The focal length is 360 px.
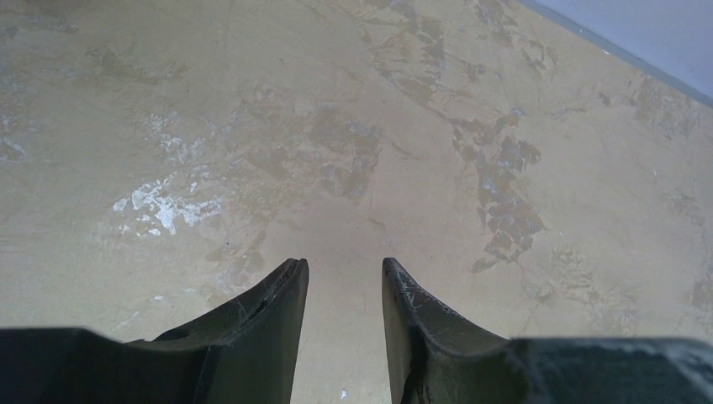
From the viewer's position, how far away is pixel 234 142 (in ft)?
1.035

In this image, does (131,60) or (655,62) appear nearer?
(131,60)

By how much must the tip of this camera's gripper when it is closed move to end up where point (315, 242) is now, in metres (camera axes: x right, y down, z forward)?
(-0.035, 0.010, 0.186)

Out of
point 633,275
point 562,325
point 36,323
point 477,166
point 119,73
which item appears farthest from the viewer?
point 633,275

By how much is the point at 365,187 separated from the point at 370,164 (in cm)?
2.3

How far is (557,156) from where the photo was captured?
450 millimetres

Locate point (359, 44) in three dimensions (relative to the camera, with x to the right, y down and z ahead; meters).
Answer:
(-0.002, -0.163, 0.365)

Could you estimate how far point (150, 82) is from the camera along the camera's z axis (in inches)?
11.64

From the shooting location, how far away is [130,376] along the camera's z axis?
0.041 meters

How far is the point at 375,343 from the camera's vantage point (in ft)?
1.142

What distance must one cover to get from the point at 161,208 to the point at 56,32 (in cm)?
15.4

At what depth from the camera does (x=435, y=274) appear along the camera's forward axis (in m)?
0.377

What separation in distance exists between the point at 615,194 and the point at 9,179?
636 mm

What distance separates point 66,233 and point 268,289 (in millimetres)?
255

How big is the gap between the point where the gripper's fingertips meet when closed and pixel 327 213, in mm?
195

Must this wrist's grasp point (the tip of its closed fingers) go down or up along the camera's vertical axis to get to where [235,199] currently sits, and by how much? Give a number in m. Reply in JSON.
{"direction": "up", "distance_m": 0.030}

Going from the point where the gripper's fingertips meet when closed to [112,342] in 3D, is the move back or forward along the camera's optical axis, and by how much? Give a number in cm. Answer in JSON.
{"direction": "back", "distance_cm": 11.1}

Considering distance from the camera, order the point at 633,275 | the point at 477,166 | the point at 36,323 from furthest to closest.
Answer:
the point at 633,275, the point at 477,166, the point at 36,323

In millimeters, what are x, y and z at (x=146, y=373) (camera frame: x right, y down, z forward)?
(-27, 21, 44)

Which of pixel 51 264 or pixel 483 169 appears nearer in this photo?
pixel 51 264

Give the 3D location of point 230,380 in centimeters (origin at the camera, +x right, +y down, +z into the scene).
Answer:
(-2.3, 3.1, 6.4)

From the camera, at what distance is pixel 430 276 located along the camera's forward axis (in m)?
0.375

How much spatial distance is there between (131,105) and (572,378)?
343 mm

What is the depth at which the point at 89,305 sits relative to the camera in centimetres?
27.0

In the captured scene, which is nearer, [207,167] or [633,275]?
[207,167]

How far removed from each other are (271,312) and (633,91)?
24.38 inches

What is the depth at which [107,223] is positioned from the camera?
0.912 feet
